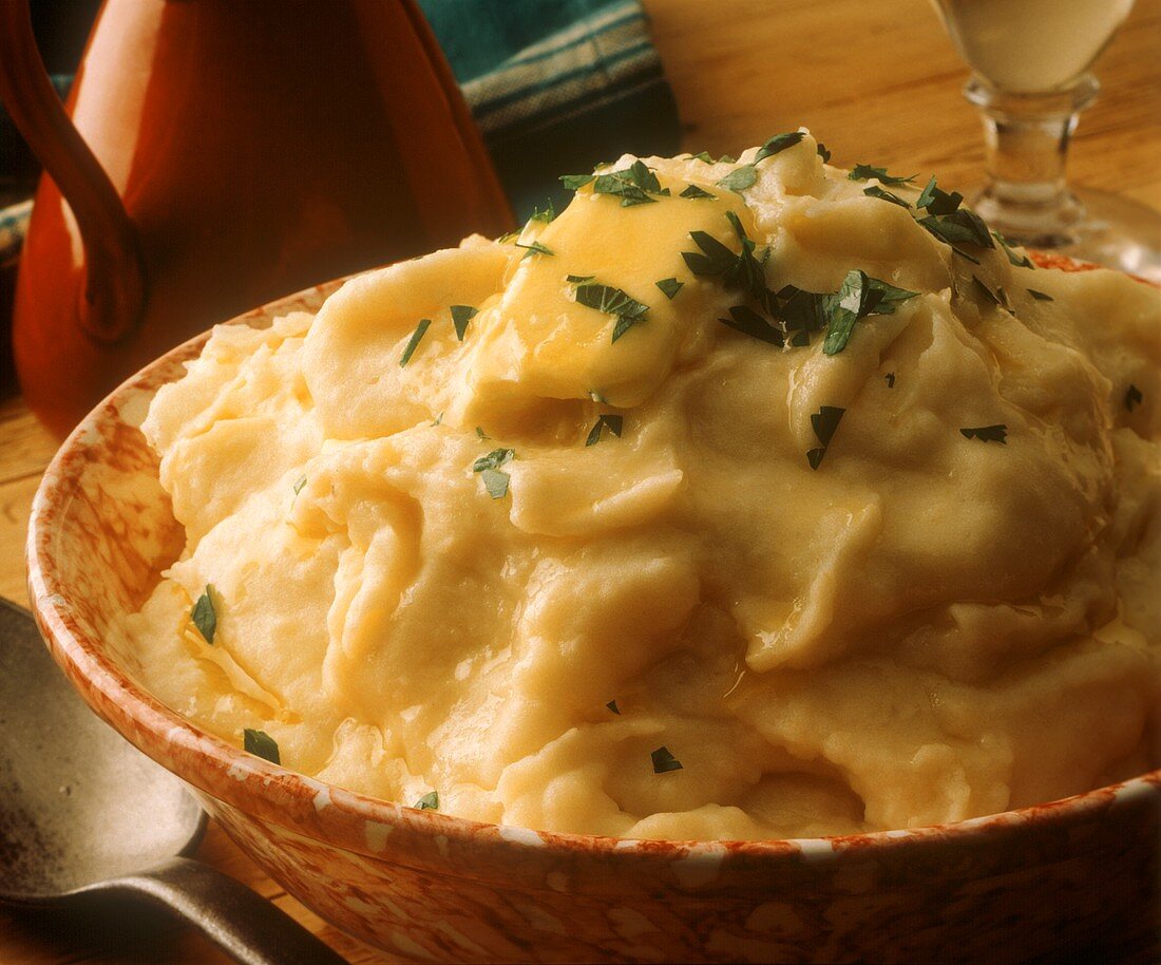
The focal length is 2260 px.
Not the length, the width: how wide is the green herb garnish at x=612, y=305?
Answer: 8 mm
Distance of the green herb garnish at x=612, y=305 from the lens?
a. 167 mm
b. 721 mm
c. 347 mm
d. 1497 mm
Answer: c
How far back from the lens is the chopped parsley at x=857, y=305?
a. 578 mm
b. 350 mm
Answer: b
